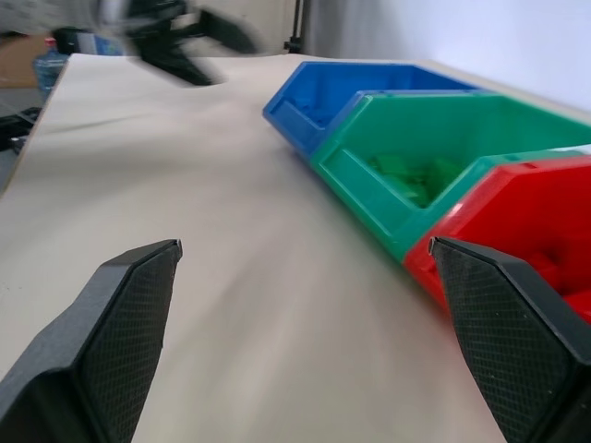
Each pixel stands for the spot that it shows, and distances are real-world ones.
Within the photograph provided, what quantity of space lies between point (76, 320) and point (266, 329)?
12.3cm

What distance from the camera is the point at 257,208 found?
26.6cm

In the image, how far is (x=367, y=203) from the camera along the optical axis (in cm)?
22.5

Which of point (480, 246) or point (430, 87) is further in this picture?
point (430, 87)

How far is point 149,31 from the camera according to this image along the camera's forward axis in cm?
29.5

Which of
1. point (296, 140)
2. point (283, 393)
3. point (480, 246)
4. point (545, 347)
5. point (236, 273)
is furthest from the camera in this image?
point (296, 140)

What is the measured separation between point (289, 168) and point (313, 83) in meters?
0.103

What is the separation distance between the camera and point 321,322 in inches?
7.10

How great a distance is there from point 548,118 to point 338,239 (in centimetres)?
19.5

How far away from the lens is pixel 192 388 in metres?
0.149

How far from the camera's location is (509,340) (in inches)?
2.74

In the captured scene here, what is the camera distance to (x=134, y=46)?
302mm

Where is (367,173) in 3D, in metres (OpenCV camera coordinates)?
(0.049, -0.030, 0.234)

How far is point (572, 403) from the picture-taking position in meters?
0.057

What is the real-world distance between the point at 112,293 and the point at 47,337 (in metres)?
0.012

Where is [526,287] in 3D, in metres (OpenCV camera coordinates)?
(0.045, 0.013, 0.069)

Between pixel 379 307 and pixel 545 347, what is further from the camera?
pixel 379 307

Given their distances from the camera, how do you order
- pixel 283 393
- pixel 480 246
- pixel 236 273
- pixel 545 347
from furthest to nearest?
pixel 236 273 → pixel 283 393 → pixel 480 246 → pixel 545 347

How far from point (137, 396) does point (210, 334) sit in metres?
0.103

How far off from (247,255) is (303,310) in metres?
0.054

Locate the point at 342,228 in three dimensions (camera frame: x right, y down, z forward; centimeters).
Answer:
(3.5, 0.5, 24.6)

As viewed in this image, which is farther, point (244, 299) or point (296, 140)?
point (296, 140)

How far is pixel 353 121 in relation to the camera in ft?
0.845
